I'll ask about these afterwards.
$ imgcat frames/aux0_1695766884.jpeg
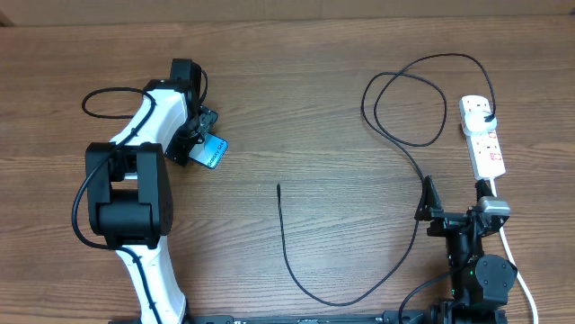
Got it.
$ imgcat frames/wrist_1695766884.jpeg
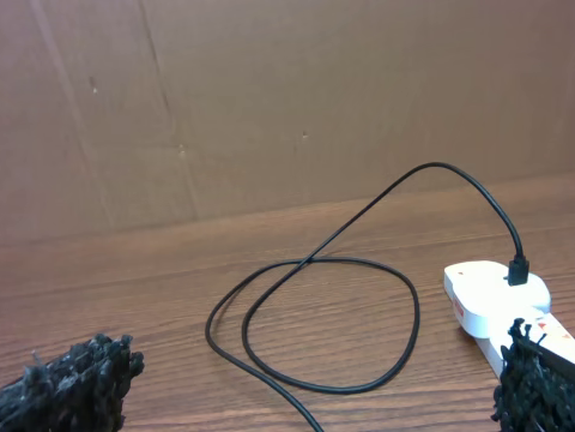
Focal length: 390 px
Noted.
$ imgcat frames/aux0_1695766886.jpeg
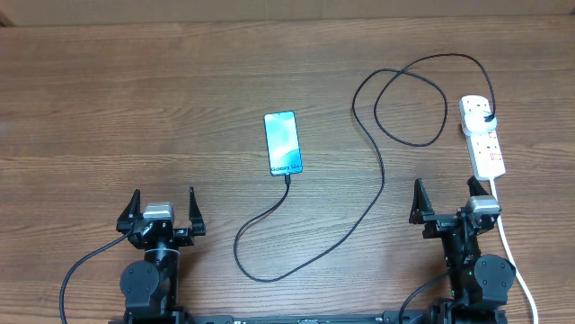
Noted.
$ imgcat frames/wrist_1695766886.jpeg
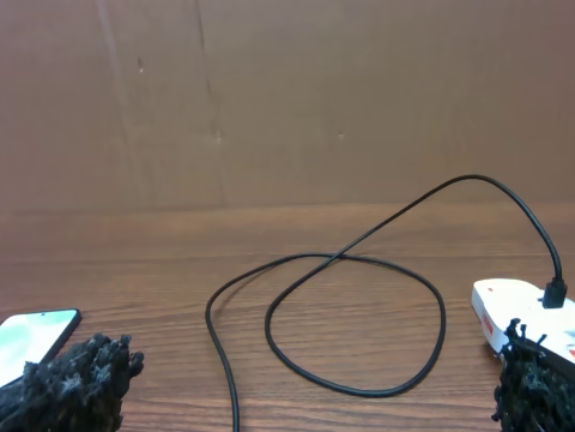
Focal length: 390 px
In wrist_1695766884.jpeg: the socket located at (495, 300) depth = 28.4 cm
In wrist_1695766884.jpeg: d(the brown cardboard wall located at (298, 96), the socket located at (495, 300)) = 40.1 cm
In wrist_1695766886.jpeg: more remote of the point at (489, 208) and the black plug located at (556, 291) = The point at (489, 208)
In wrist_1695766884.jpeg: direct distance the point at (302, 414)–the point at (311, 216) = 35.0 cm
